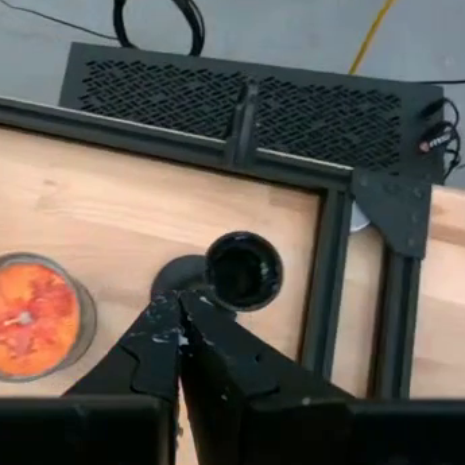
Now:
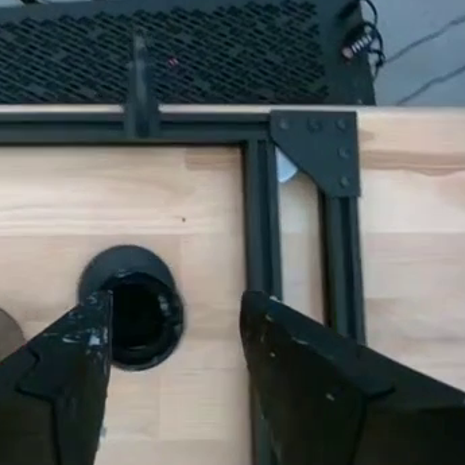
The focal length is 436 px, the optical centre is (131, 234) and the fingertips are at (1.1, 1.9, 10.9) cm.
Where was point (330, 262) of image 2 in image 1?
[386, 313]
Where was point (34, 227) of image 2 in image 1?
[127, 223]
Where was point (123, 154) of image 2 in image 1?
[216, 179]
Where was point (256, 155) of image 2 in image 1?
[334, 203]
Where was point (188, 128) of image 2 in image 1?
[278, 168]
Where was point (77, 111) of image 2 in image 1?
[185, 136]
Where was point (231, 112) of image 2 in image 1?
[318, 163]
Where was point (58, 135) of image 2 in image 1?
[166, 151]
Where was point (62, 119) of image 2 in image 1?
[175, 139]
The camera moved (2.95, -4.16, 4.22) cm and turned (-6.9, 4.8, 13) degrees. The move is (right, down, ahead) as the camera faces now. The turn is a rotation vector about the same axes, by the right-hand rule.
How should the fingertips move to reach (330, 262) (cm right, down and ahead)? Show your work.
Same point in image 1: (386, 313)
Lens distortion: small
With the camera's turn undone = (386, 313) rotated by (6.9, -4.8, -13) degrees = (343, 206)
Parallax in y = 206 - 262 = -56 px
Pixels from centre = 206 - 234 = -28 px
Depth = (focal length * move down - pixels from centre * move ahead) / parallax = (436 * (-4.16) - (-28) * 4.22) / (-56) = (-1813.76 - (-118.16)) / (-56) = -1695.6 / (-56) = 30.3 cm
Right of the camera = (x - centre x) * depth / focal length = (330 - 131) * 30.3 / 436 = 13.8 cm
Down from the camera = (y - centre y) * depth / focal length = (262 - 234) * 30.3 / 436 = 1.9 cm
Offset = (right, down, depth) - fingertips = (13.8, 1.9, 30.3) - (1.1, 1.9, 10.9) = (12.7, 0.0, 19.4) cm
Between the fingers? no
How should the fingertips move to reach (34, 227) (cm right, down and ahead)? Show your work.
Same point in image 1: (127, 223)
Lens distortion: small
With the camera's turn undone = (127, 223) rotated by (6.9, -4.8, -13) degrees = (82, 176)
Parallax in y = 176 - 227 = -51 px
Pixels from centre = 176 - 234 = -58 px
Depth = (focal length * move down - pixels from centre * move ahead) / parallax = (436 * (-4.16) - (-58) * 4.22) / (-51) = (-1813.76 - (-244.76)) / (-51) = -1569 / (-51) = 30.8 cm
Right of the camera = (x - centre x) * depth / focal length = (34 - 131) * 30.8 / 436 = -6.9 cm
Down from the camera = (y - centre y) * depth / focal length = (227 - 234) * 30.8 / 436 = -0.5 cm
Offset = (right, down, depth) - fingertips = (-6.9, -0.5, 30.8) - (1.1, 1.9, 10.9) = (-8.0, -2.4, 19.9) cm
Between the fingers? no
